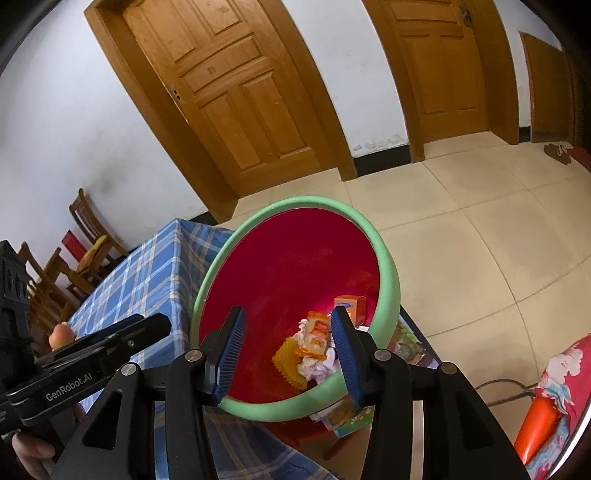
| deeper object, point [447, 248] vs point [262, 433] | point [447, 248] |
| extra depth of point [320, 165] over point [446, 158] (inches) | 15.3 |
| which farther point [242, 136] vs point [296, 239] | point [242, 136] |
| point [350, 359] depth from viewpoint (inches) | 3.1 |
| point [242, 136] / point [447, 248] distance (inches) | 51.2 |
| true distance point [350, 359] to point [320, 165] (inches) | 58.6 |
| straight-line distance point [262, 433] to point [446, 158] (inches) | 58.4 |
